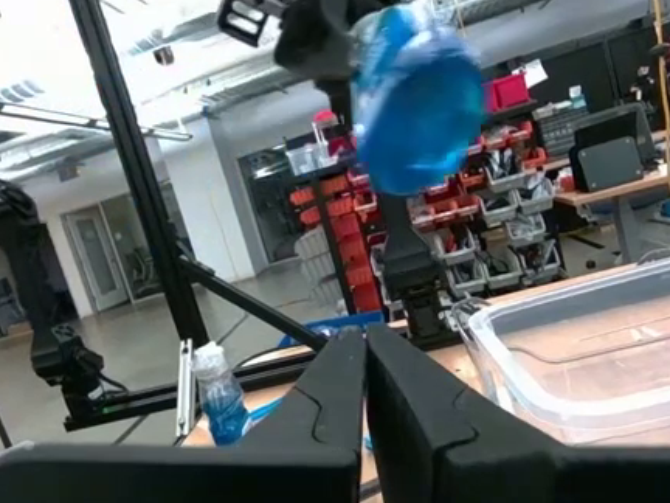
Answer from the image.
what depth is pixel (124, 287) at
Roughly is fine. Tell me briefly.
Depth: 4.9 meters.
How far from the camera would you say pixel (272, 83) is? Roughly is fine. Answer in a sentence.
It's about 5.1 meters away.
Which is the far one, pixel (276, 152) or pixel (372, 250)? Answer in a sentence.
Pixel (276, 152) lies farther out.
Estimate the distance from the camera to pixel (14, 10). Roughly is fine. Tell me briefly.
3.3 meters, roughly.
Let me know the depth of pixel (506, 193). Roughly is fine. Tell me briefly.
Estimated at 2.3 meters.
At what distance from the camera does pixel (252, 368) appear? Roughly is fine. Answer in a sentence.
Pixel (252, 368) sits about 0.8 meters away.
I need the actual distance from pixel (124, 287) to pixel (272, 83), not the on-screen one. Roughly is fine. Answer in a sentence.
I'd say 2.5 meters.
